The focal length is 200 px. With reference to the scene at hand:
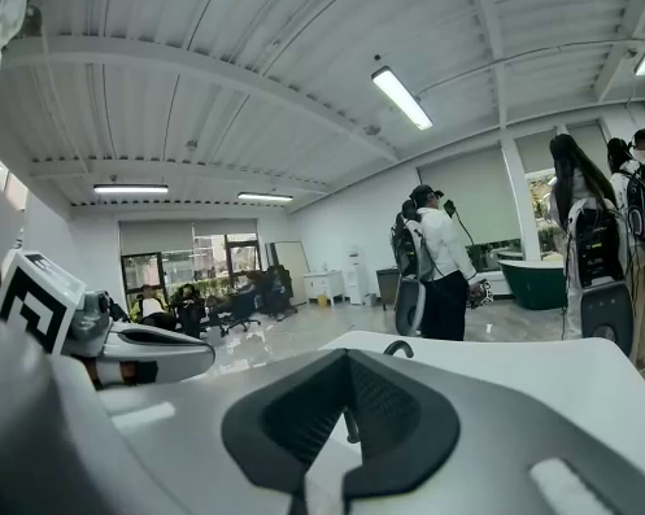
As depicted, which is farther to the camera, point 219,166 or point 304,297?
point 304,297

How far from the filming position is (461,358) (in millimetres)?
724

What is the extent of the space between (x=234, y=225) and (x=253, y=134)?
9.857 feet

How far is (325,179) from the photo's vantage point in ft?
13.72

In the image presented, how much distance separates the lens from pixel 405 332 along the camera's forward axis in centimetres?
132.8

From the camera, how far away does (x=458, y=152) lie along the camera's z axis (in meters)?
2.58

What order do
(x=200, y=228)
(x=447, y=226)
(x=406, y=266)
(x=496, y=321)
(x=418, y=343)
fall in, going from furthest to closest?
(x=200, y=228), (x=496, y=321), (x=406, y=266), (x=447, y=226), (x=418, y=343)

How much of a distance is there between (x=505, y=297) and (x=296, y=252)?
476.6cm

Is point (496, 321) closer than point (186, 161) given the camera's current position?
Yes

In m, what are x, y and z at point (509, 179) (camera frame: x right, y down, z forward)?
(2.897, -1.251, 2.154)

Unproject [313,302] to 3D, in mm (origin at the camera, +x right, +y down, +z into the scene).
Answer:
(-240, 1149, 4935)

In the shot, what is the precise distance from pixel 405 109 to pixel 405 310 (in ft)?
6.59

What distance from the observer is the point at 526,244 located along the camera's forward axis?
6.608 feet

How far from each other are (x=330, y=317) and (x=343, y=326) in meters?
0.59

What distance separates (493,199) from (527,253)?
1024 millimetres

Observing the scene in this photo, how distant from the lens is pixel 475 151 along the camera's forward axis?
2439 mm

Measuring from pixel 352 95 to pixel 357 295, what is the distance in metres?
3.49

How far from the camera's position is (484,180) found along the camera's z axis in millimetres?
2440

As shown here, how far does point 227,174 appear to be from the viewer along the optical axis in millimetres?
3043

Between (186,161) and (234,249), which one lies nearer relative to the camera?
(186,161)

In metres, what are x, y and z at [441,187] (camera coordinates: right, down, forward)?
(2.081, -1.255, 2.970)

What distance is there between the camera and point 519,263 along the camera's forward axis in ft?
5.91

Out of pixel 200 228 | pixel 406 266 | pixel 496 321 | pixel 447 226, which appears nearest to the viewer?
pixel 447 226
